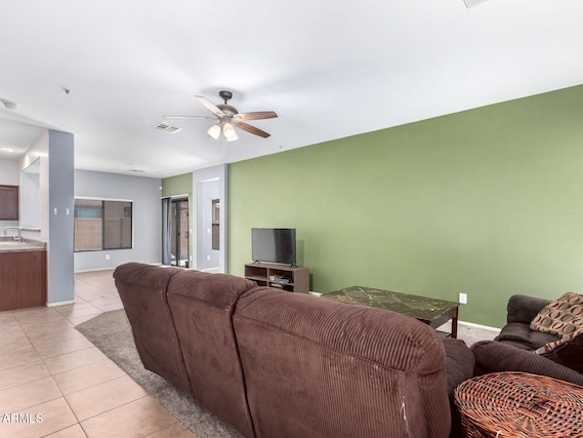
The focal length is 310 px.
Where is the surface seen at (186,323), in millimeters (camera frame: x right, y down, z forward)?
(-574, 576, 1744)

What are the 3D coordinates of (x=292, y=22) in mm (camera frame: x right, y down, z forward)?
(9, -1386, 2216)

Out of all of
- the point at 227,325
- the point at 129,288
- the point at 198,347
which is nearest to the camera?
the point at 227,325

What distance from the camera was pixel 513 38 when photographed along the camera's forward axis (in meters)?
2.34

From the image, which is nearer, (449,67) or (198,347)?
(198,347)

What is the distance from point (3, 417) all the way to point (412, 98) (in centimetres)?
433

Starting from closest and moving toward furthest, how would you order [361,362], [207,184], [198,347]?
[361,362], [198,347], [207,184]

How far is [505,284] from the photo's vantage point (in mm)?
3507

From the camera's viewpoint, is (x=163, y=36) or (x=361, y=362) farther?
(x=163, y=36)

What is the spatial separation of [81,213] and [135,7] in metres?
7.48

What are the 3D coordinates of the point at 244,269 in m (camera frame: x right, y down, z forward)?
(-0.93, 1.00, 6.29)

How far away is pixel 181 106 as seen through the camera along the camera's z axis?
148 inches

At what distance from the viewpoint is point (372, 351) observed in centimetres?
96

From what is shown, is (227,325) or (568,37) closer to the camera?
(227,325)

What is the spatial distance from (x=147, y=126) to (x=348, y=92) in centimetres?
297

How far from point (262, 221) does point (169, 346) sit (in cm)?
438

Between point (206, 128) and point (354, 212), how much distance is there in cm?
255

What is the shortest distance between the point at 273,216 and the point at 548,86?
4.41 meters

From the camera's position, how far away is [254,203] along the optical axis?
6511mm

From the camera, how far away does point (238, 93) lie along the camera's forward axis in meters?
3.39

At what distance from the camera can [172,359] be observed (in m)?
2.04

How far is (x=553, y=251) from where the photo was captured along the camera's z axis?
3.23 m

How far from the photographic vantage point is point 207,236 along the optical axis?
323 inches
